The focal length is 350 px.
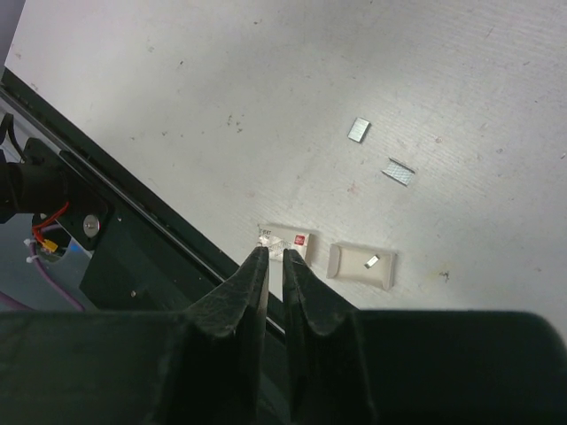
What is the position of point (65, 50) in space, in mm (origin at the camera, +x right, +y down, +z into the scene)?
(-302, -223, 480)

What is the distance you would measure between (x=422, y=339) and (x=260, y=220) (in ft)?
1.018

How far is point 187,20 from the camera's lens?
1.264 ft

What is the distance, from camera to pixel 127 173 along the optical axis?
0.426 metres

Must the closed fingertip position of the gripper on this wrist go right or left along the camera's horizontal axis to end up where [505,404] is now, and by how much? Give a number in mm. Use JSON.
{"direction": "right", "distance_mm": 22}

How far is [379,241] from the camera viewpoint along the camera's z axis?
291 millimetres

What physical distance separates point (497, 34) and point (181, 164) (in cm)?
31.1

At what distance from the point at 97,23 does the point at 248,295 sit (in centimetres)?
50.6

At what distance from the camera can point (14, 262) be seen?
20.50 inches

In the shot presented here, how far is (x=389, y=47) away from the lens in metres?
0.290

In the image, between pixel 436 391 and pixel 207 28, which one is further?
pixel 207 28

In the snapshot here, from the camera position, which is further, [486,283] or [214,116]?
[214,116]

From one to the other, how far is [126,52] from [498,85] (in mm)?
405

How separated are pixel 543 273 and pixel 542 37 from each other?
0.166m

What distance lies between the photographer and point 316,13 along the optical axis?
31.9 centimetres

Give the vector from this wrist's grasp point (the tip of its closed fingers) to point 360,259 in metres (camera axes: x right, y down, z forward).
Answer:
(0.070, 0.023, 0.148)

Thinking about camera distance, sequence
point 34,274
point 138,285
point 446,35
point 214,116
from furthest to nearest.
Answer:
point 34,274
point 138,285
point 214,116
point 446,35

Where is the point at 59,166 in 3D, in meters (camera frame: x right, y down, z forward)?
(-0.294, -0.060, 0.458)

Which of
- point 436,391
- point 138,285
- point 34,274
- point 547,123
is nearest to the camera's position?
point 436,391

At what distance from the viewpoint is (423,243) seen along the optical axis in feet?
0.906

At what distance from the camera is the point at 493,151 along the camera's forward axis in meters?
0.256

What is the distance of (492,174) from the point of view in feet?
0.840

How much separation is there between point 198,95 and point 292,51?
0.377ft

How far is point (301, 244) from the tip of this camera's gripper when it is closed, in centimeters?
15.6

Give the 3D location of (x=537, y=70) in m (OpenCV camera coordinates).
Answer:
(0.182, -0.100, 0.245)

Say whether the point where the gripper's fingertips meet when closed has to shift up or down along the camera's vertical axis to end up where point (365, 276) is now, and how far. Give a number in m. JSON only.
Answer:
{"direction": "down", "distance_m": 0.037}

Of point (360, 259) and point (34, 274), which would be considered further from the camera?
point (34, 274)
